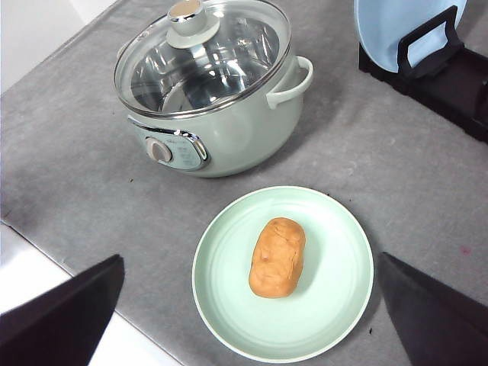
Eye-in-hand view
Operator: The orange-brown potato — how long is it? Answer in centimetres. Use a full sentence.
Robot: The true length of the orange-brown potato, not its pixel size, is 8.4 centimeters.
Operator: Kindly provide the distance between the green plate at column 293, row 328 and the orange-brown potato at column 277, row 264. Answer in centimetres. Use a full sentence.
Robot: Between the green plate at column 293, row 328 and the orange-brown potato at column 277, row 264, the distance is 6.9 centimeters.
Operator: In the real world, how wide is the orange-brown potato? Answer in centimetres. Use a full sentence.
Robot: To grasp the orange-brown potato, the gripper must open about 5.3 centimeters.
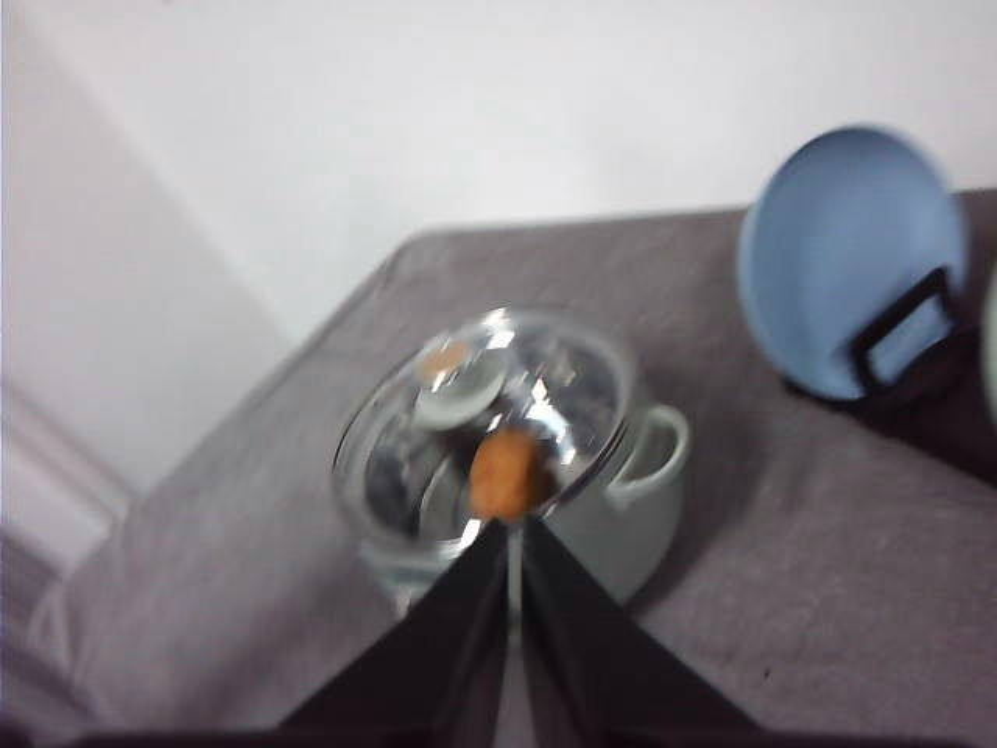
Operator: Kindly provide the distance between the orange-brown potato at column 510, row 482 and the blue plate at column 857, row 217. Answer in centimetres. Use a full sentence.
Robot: Between the orange-brown potato at column 510, row 482 and the blue plate at column 857, row 217, the distance is 32.8 centimeters.
